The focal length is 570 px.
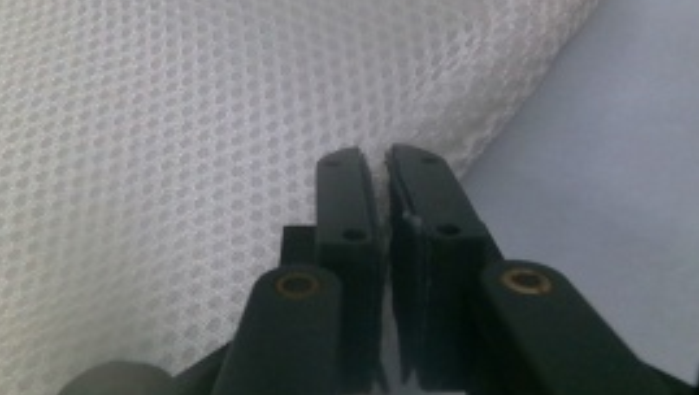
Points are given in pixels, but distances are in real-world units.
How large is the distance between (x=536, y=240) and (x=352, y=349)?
6.3 centimetres

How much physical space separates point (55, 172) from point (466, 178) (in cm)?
8.7

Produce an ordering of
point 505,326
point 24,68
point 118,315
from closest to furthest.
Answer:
point 505,326 → point 118,315 → point 24,68

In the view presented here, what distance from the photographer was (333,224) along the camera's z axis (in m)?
0.080

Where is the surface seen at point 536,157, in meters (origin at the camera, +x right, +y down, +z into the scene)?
(0.042, -0.009, 0.129)

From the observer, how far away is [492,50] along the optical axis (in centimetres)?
12.2

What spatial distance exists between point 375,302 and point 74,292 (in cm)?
6.1

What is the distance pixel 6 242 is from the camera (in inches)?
4.37

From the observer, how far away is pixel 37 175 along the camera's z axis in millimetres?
119

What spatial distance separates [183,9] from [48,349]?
0.087 meters

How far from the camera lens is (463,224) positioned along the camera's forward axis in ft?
0.254

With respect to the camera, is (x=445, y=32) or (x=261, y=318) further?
(x=445, y=32)

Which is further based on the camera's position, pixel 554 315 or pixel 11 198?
pixel 11 198

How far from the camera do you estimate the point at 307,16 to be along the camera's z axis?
0.447 ft

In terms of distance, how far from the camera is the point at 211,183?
0.113m

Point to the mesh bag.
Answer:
[100, 110]

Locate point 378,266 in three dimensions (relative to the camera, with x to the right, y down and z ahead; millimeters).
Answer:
(4, 9, 76)

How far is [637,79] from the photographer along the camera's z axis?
0.446 feet
